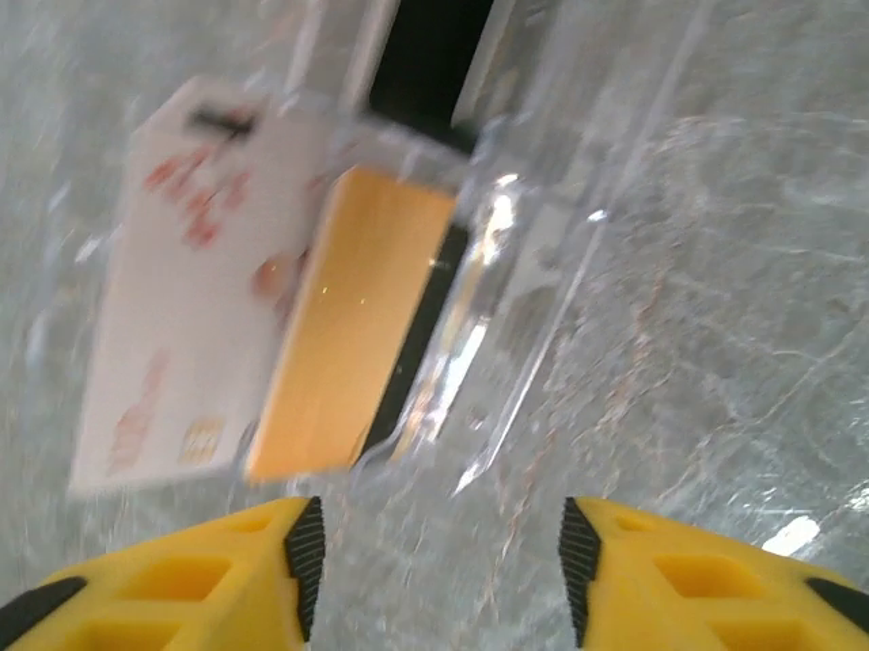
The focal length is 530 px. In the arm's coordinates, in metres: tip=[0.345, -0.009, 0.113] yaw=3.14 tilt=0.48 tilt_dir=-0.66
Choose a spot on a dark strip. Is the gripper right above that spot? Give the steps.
Dark strip: at (421, 338)
Where the gripper would land: (548, 379)
Error right in the picture ≈ -0.032 m
Error up in the picture ≈ 0.019 m
Picture right, in the arm's axes = (cos(yaw), sin(yaw)) = (cos(3.14), sin(3.14)) = (-1.000, 0.002)
Picture up, in the arm's axes = (-sin(yaw), cos(yaw)) = (-0.002, -1.000)
Move = error right * picture right + error up * picture up = -0.032 * (-1.000, 0.002) + 0.019 * (-0.002, -1.000) = (0.032, -0.019) m
New position = tip + move = (0.345, -0.009) + (0.032, -0.019) = (0.377, -0.028) m
Distance to move = sqrt(0.032^2 + (-0.019)^2) = 0.037 m
Lined up (within 0.02 m)? 0.037 >= 0.02, so no
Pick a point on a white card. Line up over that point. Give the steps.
White card: at (189, 286)
Where the gripper would land: (548, 379)
Error right in the picture ≈ -0.066 m
Error up in the picture ≈ 0.038 m
Picture right, in the arm's axes = (cos(yaw), sin(yaw)) = (cos(3.14), sin(3.14)) = (-1.000, 0.002)
Picture up, in the arm's axes = (-sin(yaw), cos(yaw)) = (-0.002, -1.000)
Move = error right * picture right + error up * picture up = -0.066 * (-1.000, 0.002) + 0.038 * (-0.002, -1.000) = (0.066, -0.038) m
New position = tip + move = (0.345, -0.009) + (0.066, -0.038) = (0.411, -0.047) m
Distance to move = sqrt(0.066^2 + (-0.038)^2) = 0.076 m
Lined up to begin with (within 0.02 m)? 0.076 >= 0.02, so no
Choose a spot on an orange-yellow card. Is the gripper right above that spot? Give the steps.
Orange-yellow card: at (353, 324)
Where the gripper would land: (548, 379)
Error right in the picture ≈ -0.041 m
Error up in the picture ≈ 0.026 m
Picture right, in the arm's axes = (cos(yaw), sin(yaw)) = (cos(3.14), sin(3.14)) = (-1.000, 0.002)
Picture up, in the arm's axes = (-sin(yaw), cos(yaw)) = (-0.002, -1.000)
Move = error right * picture right + error up * picture up = -0.041 * (-1.000, 0.002) + 0.026 * (-0.002, -1.000) = (0.041, -0.026) m
New position = tip + move = (0.345, -0.009) + (0.041, -0.026) = (0.386, -0.035) m
Distance to move = sqrt(0.041^2 + (-0.026)^2) = 0.049 m
Lined up (within 0.02 m)? 0.049 >= 0.02, so no
